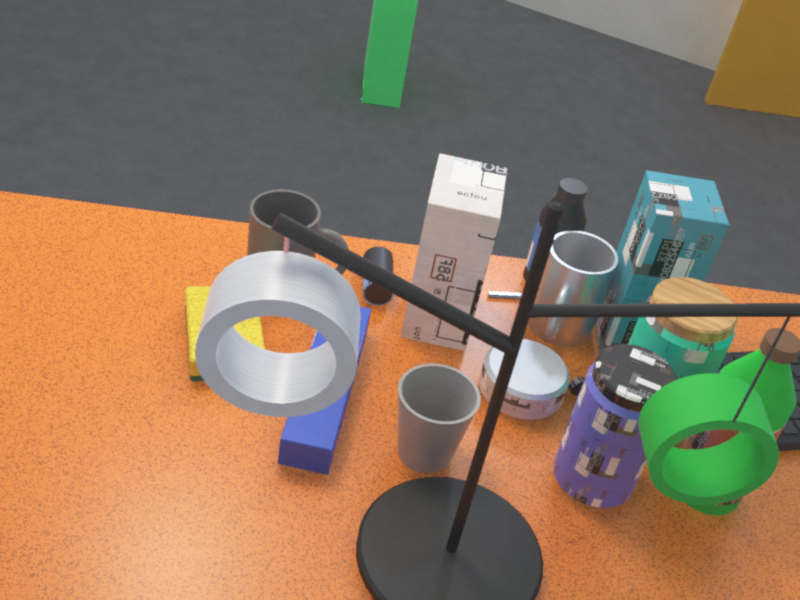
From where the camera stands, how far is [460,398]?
916 millimetres

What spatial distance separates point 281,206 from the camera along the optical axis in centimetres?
106.4

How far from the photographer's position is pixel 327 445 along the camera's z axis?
0.879 m

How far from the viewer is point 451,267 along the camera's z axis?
0.983m

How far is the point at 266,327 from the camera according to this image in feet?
3.377

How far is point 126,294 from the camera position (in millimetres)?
1035

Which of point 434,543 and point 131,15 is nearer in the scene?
point 434,543

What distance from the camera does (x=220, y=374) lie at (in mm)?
655

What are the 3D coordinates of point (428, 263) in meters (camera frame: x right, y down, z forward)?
(0.027, -0.035, 0.984)

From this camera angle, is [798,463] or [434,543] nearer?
[434,543]

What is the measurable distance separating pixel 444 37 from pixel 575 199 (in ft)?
8.313

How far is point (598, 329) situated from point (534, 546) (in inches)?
12.45

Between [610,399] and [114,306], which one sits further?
[114,306]

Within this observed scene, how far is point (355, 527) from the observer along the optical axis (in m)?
0.859

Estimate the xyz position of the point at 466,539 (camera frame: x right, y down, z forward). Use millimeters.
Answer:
(55, 199, 850)

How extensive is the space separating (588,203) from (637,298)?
1851 millimetres

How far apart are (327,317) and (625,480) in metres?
0.387
